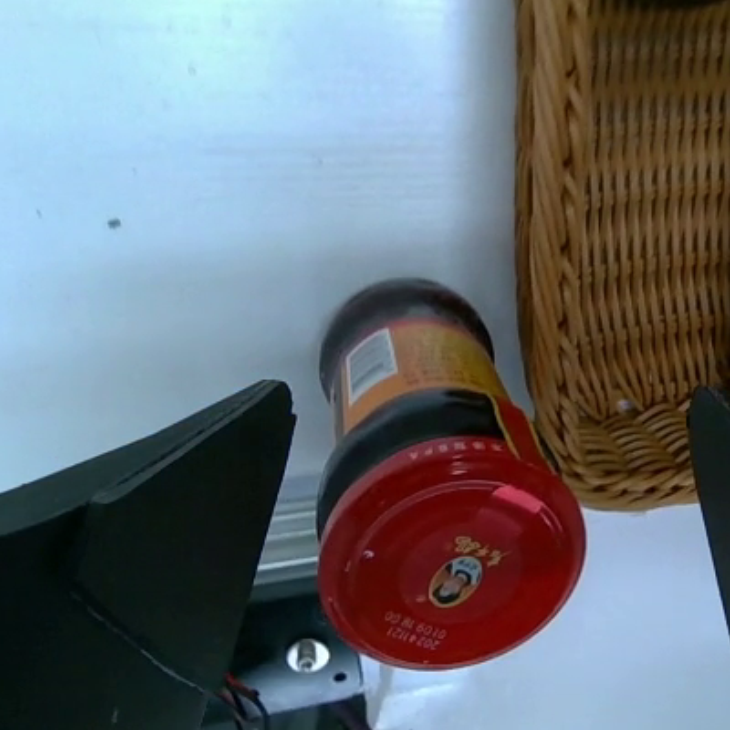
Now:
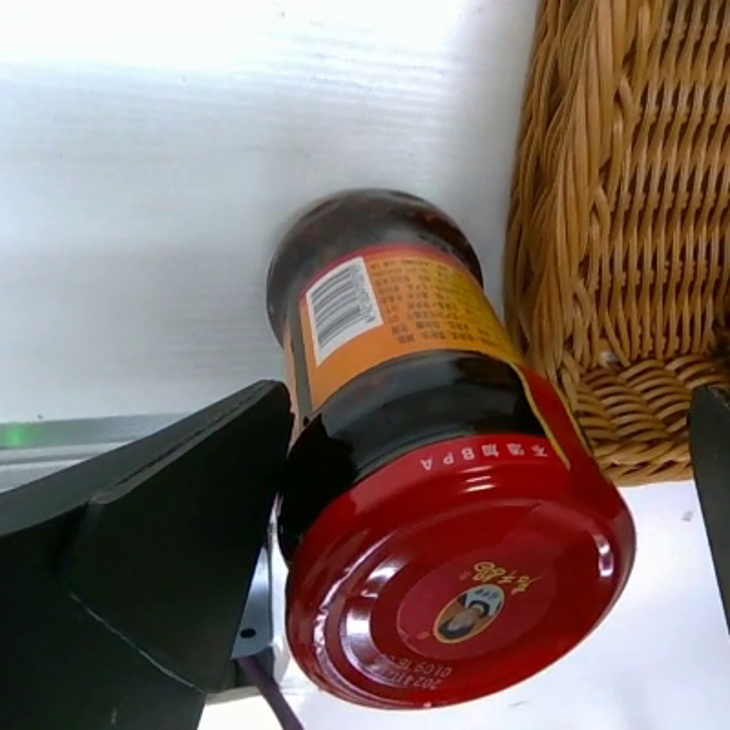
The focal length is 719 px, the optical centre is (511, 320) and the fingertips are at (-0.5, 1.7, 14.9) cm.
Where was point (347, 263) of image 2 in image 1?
[377, 333]
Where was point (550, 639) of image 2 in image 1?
[528, 608]
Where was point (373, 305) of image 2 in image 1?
[392, 360]
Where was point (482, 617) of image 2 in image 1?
[466, 586]
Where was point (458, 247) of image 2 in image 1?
[469, 320]
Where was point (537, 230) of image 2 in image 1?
[529, 302]
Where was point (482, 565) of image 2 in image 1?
[460, 539]
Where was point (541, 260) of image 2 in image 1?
[532, 324]
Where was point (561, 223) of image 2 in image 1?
[536, 293]
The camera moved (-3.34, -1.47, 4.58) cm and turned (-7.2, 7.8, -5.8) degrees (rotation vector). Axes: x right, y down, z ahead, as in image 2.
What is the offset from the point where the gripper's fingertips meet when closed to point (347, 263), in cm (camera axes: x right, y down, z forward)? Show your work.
Match in image 1: (377, 333)
Lens distortion: small
With the camera's turn undone = (377, 333) rotated by (7.2, -7.8, 5.8) degrees = (275, 222)
Shift in x = 275 - 347 = -72 px
Pixels from centre = 275 - 511 = -236 px
Depth = (focal length * move right - pixels from centre * move ahead) / shift = (719 * (-3.34) - (-236) * 4.58) / (-72) = (-2401.46 - (-1080.88)) / (-72) = -1320.58 / (-72) = 18.3 cm
Right of the camera = (x - centre x) * depth / focal length = (347 - 511) * 18.3 / 719 = -4.2 cm
Down from the camera = (y - centre y) * depth / focal length = (263 - 320) * 18.3 / 719 = -1.5 cm
Offset = (right, down, depth) - fingertips = (-4.2, -1.5, 18.3) - (-0.5, 1.7, 14.9) = (-3.7, -3.2, 3.4) cm
Between the fingers? no
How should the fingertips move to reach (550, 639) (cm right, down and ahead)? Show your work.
Match in image 1: (528, 608)
Lens distortion: small
With the camera's turn undone = (528, 608) rotated by (7.2, -7.8, 5.8) degrees = (407, 505)
Shift in x = 407 - 550 = -143 px
Pixels from centre = 407 - 511 = -104 px
Depth = (focal length * move right - pixels from centre * move ahead) / shift = (719 * (-3.34) - (-104) * 4.58) / (-143) = (-2401.46 - (-476.32)) / (-143) = -1925.14 / (-143) = 13.5 cm
Right of the camera = (x - centre x) * depth / focal length = (550 - 511) * 13.5 / 719 = 0.7 cm
Down from the camera = (y - centre y) * depth / focal length = (639 - 320) * 13.5 / 719 = 6.0 cm
Offset = (right, down, depth) - fingertips = (0.7, 6.0, 13.5) - (-0.5, 1.7, 14.9) = (1.2, 4.3, -1.4) cm
Between the fingers? maybe
